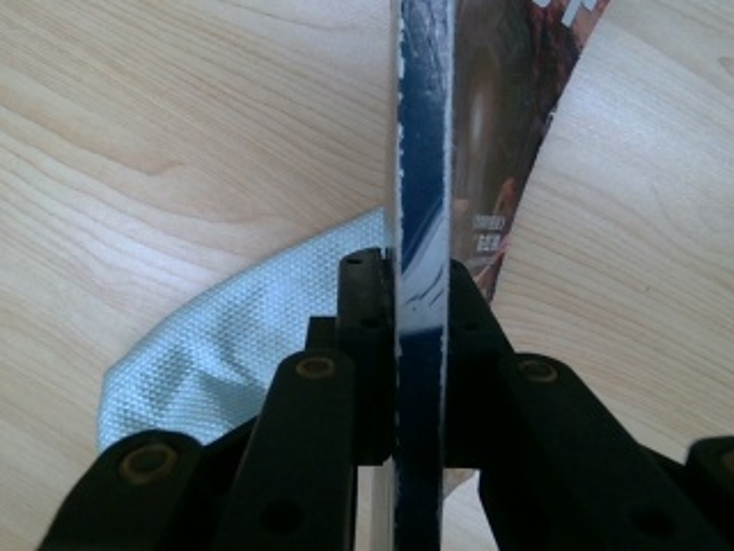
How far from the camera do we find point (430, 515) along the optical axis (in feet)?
0.24

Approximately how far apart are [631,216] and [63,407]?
311 millimetres

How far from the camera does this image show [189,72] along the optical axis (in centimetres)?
24.1

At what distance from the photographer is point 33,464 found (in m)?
0.28

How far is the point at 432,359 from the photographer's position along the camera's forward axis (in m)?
0.07

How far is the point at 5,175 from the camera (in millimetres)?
254

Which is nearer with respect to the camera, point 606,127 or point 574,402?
point 574,402

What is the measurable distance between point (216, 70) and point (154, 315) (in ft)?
0.42

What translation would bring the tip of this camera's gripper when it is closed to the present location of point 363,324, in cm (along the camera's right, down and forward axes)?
(-0.7, 0.0, -2.8)

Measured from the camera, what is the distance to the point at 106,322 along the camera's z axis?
261mm

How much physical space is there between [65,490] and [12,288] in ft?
0.38

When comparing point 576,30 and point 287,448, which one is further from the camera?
point 576,30

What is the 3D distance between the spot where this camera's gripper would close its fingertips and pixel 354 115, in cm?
15.2

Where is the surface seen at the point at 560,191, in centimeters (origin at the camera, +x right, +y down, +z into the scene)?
(9.1, -4.0, 23.7)

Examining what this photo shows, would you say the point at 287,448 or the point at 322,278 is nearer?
the point at 287,448

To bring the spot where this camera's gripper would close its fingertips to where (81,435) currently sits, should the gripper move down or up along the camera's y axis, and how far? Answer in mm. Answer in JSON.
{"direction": "down", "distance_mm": 80}

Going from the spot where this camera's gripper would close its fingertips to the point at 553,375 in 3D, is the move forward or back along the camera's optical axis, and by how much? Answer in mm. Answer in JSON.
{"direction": "back", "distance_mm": 39}

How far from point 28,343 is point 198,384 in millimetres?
100

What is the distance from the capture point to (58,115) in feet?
0.81

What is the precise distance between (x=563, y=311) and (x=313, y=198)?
0.439ft

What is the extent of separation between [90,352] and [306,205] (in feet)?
0.47

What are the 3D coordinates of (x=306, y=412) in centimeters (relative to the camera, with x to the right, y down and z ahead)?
(-0.8, 1.8, 6.5)

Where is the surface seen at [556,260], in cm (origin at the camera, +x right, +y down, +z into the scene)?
(9.1, -0.7, 24.1)

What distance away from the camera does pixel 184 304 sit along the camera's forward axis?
0.839 feet

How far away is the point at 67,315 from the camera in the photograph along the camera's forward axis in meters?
0.26
